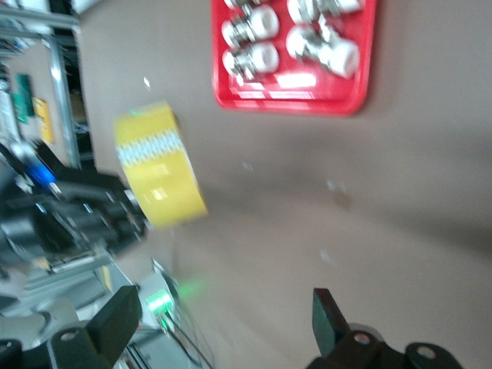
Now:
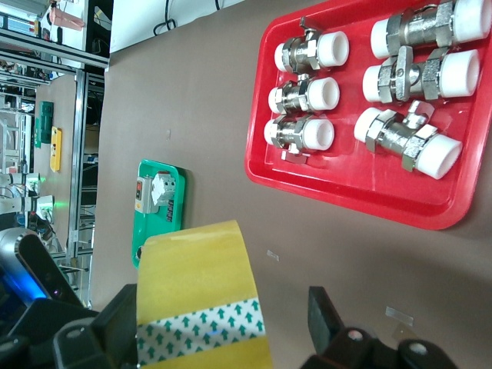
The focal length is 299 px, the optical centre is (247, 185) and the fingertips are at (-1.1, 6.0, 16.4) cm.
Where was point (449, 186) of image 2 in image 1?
[353, 80]
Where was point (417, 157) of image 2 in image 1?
[329, 63]
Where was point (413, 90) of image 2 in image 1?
[322, 10]
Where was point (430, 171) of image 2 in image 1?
[340, 72]
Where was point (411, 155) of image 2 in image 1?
[325, 62]
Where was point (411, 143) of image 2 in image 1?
[324, 52]
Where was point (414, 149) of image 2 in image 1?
[326, 56]
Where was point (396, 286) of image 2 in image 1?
[332, 164]
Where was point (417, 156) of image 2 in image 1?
[329, 62]
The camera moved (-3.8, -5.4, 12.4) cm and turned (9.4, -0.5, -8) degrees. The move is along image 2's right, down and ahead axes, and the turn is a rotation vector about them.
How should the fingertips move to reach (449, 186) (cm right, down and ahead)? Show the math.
Match in image 1: (353, 80)
Lens distortion: small
Corrected for the turn = (353, 80) rotated by (-9.4, 0.5, 8) degrees = (362, 147)
Parallax in x = 362 - 449 = -87 px
Pixels from centre = 362 - 247 = 115 px
Depth = (focal length * move right - pixels from centre * move ahead) / parallax = (299 * (-3.8) - 115 * 12.4) / (-87) = (-1136.2 - 1426) / (-87) = -2562.2 / (-87) = 29.5 cm
Right of the camera: about 20.1 cm
Down from the camera: about 0.1 cm
Offset = (right, down, depth) - fingertips = (20.1, 0.1, 29.5) - (-1.1, 6.0, 16.4) = (21.2, -5.9, 13.1) cm
Between the fingers? no
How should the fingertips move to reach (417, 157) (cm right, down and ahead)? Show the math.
Match in image 1: (329, 63)
Lens distortion: small
Corrected for the turn = (329, 63) rotated by (-9.4, 0.5, 8) degrees = (340, 129)
Parallax in x = 340 - 417 = -77 px
Pixels from centre = 340 - 247 = 93 px
Depth = (focal length * move right - pixels from centre * move ahead) / parallax = (299 * (-3.8) - 93 * 12.4) / (-77) = (-1136.2 - 1153.2) / (-77) = -2289.4 / (-77) = 29.7 cm
Right of the camera = (x - centre x) * depth / focal length = (417 - 247) * 29.7 / 299 = 16.9 cm
Down from the camera = (y - centre y) * depth / focal length = (157 - 185) * 29.7 / 299 = -2.8 cm
Offset = (right, down, depth) - fingertips = (16.9, -2.8, 29.7) - (-1.1, 6.0, 16.4) = (18.0, -8.8, 13.3) cm
Between the fingers? no
